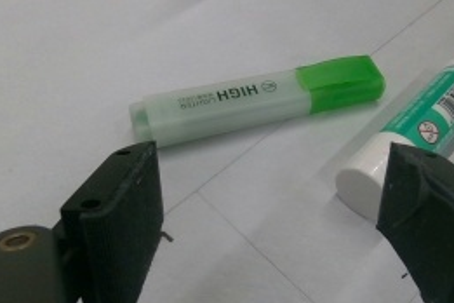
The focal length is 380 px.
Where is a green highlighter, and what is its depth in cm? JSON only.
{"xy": [261, 96], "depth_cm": 17.2}
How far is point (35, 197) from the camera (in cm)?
15.9
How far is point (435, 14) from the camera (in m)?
0.226
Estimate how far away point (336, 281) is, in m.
0.145
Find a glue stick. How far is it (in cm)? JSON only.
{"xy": [416, 126], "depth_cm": 15.0}
